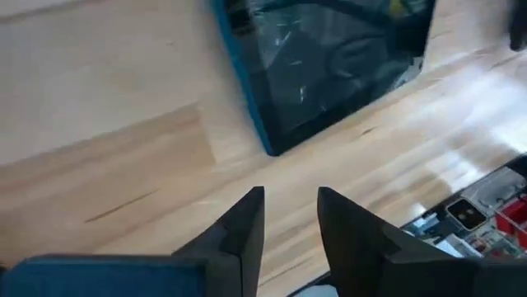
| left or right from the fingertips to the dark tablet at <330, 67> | right |
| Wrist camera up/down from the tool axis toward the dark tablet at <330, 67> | up |
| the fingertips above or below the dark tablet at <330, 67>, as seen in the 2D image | below |
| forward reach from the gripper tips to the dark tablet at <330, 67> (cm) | 5.4 |
